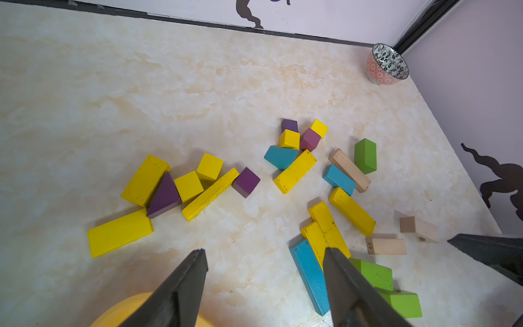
Using only one horizontal arrow key, which one, right or left, walks a crosshair from the yellow block at pixel x=126, y=229 onto the purple cube at pixel x=246, y=182? Return JSON. -> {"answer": "right"}
In a left-right mirrored copy of this photo, which side shows the yellow block at pixel x=126, y=229, left or right? Return JSON. -> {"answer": "right"}
